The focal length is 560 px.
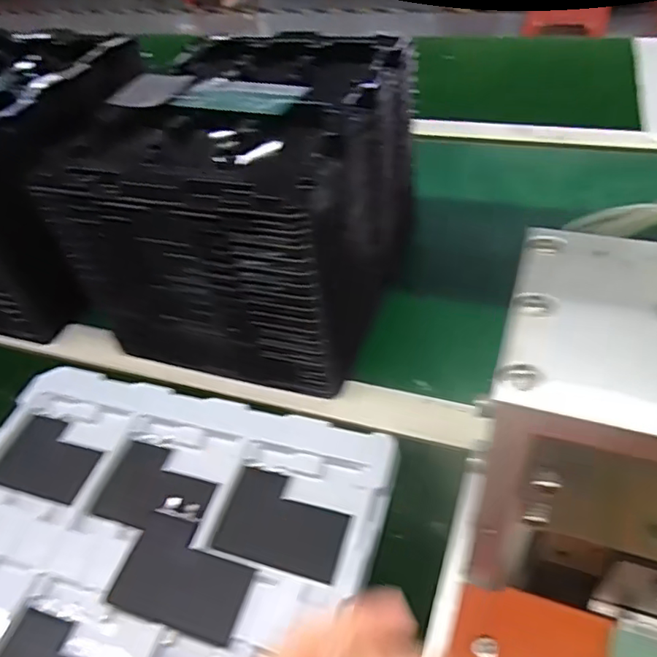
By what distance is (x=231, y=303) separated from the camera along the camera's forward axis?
0.42 metres

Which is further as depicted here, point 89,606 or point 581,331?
point 89,606

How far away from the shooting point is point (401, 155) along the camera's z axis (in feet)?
1.71

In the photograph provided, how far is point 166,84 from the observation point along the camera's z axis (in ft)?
1.59

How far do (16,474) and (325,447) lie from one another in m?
0.25

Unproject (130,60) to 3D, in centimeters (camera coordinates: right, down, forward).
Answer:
(-20.1, -27.2, 57.2)

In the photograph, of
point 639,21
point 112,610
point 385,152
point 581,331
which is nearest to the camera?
point 581,331

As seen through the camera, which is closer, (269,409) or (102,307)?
(269,409)

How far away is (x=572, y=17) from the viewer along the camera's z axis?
2329mm

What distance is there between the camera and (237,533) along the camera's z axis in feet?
1.28

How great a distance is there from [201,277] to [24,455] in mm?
212

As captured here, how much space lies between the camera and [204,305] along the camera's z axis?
429mm

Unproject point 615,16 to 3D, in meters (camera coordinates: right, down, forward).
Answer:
(1.206, -1.310, 2.365)

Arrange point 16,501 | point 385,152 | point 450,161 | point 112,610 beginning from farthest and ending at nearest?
point 450,161, point 385,152, point 16,501, point 112,610

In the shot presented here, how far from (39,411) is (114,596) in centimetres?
18.3

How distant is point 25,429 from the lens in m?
0.46

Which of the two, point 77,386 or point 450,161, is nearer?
point 77,386

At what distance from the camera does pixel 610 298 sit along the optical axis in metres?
0.18

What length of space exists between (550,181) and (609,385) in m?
0.56

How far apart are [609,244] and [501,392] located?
3.03 inches

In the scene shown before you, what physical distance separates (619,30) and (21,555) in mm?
2828

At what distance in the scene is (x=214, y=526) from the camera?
1.276ft

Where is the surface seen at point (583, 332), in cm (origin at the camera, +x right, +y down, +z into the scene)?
(7.7, 0.1, 17.0)
